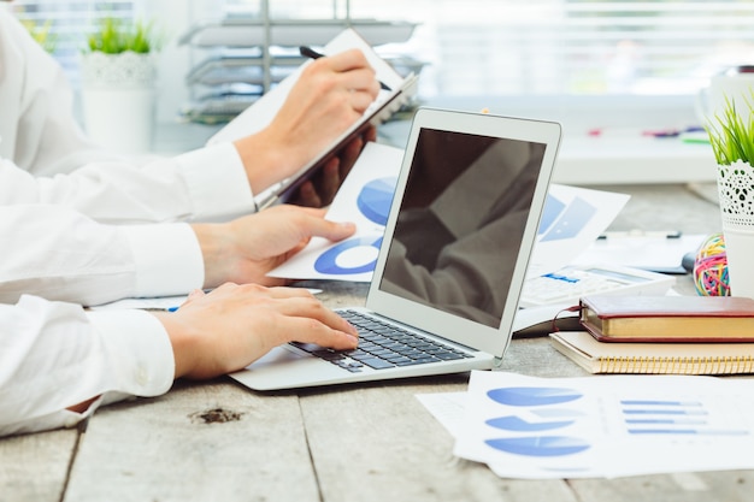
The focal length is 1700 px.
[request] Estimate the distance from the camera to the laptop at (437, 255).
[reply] The laptop at (437, 255) sits about 1.58 meters away.
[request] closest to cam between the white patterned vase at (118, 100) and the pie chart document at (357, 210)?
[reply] The pie chart document.
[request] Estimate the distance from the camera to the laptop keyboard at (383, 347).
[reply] Its depth is about 1.53 meters.
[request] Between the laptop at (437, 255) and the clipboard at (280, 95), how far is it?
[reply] That's roughly 0.58 meters.
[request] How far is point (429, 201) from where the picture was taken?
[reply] Depth: 1.61 meters.
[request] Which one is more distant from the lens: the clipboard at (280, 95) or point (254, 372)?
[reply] Probably the clipboard at (280, 95).
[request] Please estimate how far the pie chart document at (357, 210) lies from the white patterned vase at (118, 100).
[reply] Roughly 0.74 meters in a straight line.
